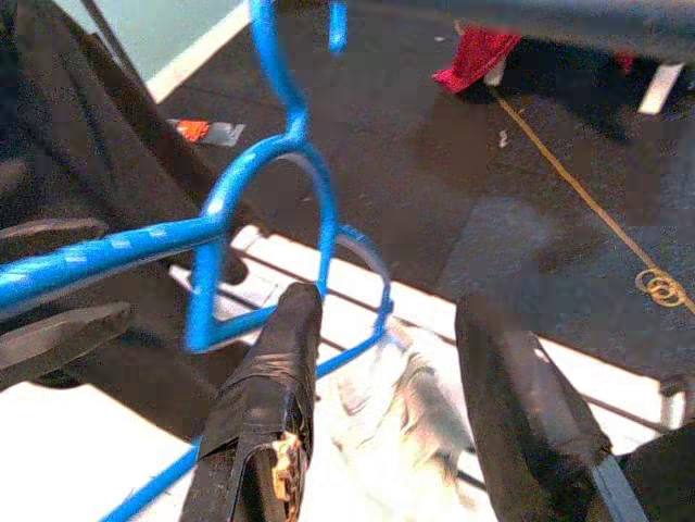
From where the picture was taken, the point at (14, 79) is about 0.346 meters away.
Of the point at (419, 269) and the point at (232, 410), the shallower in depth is the point at (232, 410).
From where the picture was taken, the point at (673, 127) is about 1.138 meters away.
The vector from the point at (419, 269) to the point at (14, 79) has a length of 0.848 meters.
